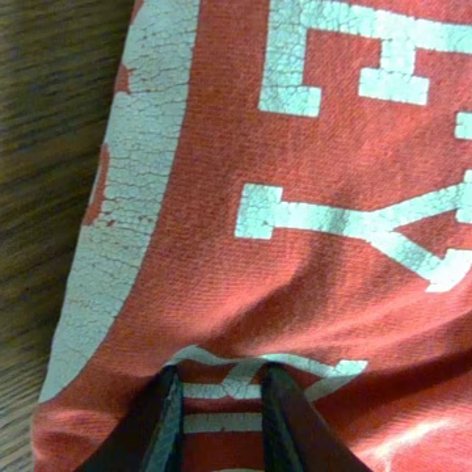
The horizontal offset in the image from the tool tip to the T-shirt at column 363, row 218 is 2.5 cm to the right.
